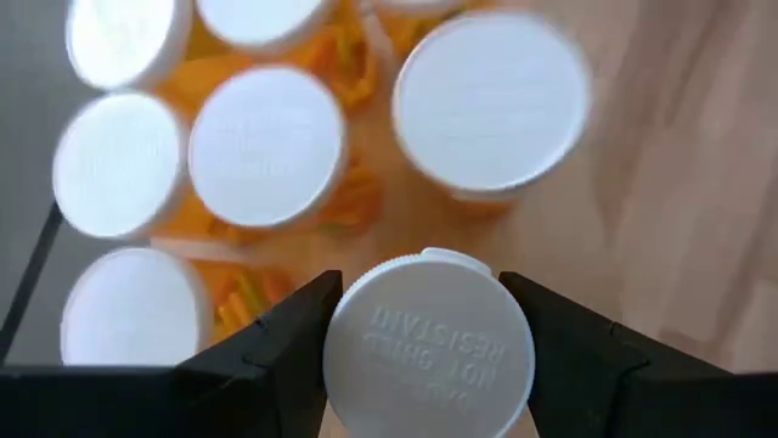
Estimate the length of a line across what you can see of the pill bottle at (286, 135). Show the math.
Physical span ≈ 4.0 cm
Endpoints: (284, 226), (289, 67)
Apparent span = √((289 - 284)² + (226 - 67)²) = 159 px
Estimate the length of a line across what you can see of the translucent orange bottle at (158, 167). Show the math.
Physical span ≈ 3.8 cm
Endpoints: (155, 235), (161, 100)
Apparent span = √((161 - 155)² + (235 - 100)²) = 135 px
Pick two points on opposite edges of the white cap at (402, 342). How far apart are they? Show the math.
Physical span ≈ 4.1 cm
Endpoints: (326, 342), (533, 344)
Apparent span = √((533 - 326)² + (344 - 342)²) = 207 px
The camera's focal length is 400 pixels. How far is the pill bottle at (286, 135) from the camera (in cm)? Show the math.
Depth = focal length · physical span / apparent span = 400 · 4.0 / 159 = 10.1 cm
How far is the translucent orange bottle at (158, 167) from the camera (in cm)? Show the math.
Depth = focal length · physical span / apparent span = 400 · 3.8 / 135 = 11.3 cm
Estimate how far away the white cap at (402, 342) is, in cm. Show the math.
Depth = focal length · physical span / apparent span = 400 · 4.1 / 207 = 7.9 cm
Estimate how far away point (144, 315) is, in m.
0.11
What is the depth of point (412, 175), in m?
0.15
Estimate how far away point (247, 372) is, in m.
0.06
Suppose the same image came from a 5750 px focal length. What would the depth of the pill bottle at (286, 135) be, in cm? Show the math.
Depth = focal length · physical span / apparent span = 5750 · 4.0 / 159 = 144.7 cm
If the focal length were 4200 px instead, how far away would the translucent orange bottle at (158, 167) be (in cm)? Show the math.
Depth = focal length · physical span / apparent span = 4200 · 3.8 / 135 = 118.2 cm
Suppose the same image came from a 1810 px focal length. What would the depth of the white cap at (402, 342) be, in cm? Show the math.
Depth = focal length · physical span / apparent span = 1810 · 4.1 / 207 = 35.9 cm
